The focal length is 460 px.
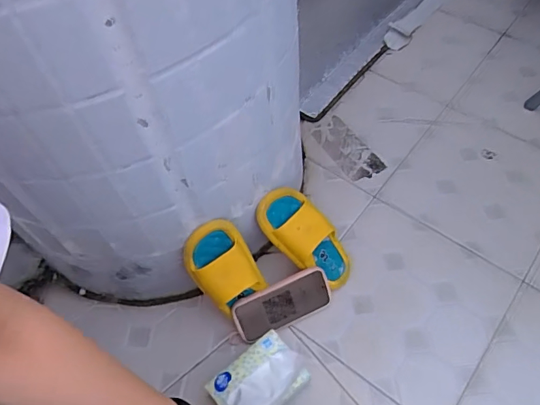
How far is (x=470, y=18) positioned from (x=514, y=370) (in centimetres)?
97.0

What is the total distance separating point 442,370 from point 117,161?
1.891 feet

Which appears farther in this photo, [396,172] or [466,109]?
[466,109]

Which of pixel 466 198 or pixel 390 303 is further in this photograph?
pixel 466 198

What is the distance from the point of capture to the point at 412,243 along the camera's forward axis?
2.753 ft

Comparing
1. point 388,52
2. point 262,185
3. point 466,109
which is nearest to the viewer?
point 262,185

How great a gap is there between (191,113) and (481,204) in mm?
627

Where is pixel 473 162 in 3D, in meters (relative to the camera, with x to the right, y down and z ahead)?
(0.427, -0.083, 0.946)

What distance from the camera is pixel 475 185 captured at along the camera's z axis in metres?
0.910

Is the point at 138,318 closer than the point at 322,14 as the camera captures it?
Yes

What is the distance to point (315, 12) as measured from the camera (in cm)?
102.5

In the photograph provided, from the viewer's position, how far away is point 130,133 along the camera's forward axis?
48.2cm

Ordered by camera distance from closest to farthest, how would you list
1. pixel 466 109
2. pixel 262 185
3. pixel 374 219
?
1. pixel 262 185
2. pixel 374 219
3. pixel 466 109

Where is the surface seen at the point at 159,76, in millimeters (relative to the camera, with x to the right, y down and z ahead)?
(-107, -122, 453)

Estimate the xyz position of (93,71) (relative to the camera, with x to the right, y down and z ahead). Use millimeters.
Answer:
(-156, -116, 416)

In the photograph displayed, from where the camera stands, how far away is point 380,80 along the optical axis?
43.28 inches

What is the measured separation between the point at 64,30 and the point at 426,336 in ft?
2.198

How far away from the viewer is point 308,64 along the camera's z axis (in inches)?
42.01

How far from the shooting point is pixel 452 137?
0.989m

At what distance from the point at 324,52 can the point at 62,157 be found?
771 millimetres

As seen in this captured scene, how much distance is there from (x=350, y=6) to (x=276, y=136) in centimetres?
59.2

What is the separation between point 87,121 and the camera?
446 millimetres

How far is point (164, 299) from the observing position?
0.808 m
